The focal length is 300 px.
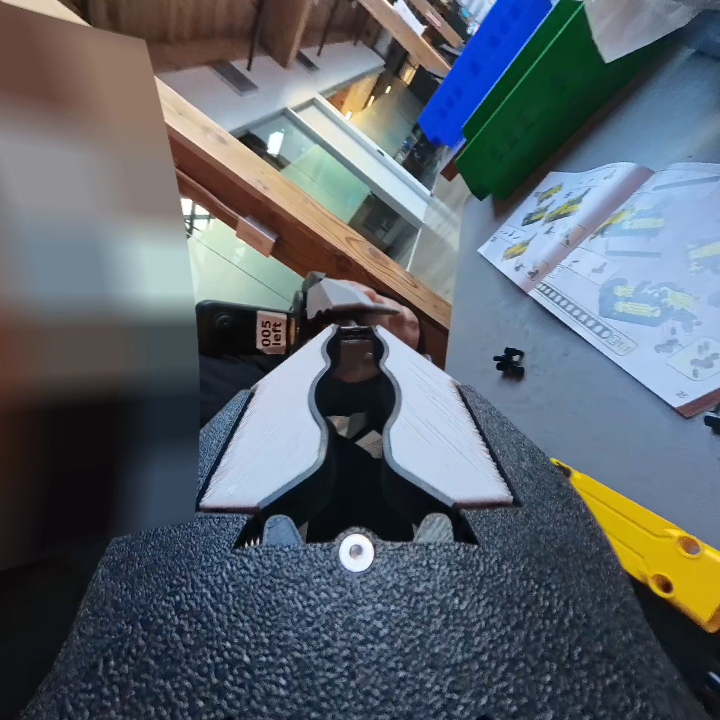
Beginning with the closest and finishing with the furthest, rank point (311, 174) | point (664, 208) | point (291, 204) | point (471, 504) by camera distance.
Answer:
point (471, 504) → point (664, 208) → point (291, 204) → point (311, 174)

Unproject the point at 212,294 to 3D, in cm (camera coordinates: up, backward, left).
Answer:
(50.2, -230.6, 112.9)

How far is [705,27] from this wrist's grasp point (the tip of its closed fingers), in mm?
369

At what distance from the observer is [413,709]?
0.121 ft

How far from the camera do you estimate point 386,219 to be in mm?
4756

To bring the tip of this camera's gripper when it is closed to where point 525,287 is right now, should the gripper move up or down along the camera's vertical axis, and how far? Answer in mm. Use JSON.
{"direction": "up", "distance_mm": 59}

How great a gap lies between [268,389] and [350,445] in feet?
1.15

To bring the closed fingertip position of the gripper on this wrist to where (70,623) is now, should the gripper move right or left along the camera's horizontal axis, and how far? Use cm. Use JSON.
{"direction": "left", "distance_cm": 21.2}

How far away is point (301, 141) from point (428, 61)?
6.330ft

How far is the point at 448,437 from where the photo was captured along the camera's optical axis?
3.10 inches

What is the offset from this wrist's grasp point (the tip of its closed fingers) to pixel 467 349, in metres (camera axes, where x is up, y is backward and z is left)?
(-0.002, -0.194, -0.124)

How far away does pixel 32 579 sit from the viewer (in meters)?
0.23

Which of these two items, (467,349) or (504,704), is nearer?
(504,704)

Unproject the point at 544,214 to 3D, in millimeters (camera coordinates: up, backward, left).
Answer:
(170, -353, -216)

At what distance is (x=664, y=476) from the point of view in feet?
0.47

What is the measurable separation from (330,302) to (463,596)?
0.15m

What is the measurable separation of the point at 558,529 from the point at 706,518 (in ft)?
0.42

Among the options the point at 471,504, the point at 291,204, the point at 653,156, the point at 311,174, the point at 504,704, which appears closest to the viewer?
the point at 504,704

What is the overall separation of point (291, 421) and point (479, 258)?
0.45m

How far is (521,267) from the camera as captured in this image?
0.32 metres

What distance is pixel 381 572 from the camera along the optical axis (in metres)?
0.05

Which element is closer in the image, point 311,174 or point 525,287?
point 525,287

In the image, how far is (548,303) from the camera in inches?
10.15

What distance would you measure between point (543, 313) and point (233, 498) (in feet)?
0.96

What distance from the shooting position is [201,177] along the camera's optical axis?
2.918 feet

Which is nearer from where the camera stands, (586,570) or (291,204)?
(586,570)

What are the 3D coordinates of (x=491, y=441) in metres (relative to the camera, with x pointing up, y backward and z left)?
(-0.021, -0.078, -0.034)
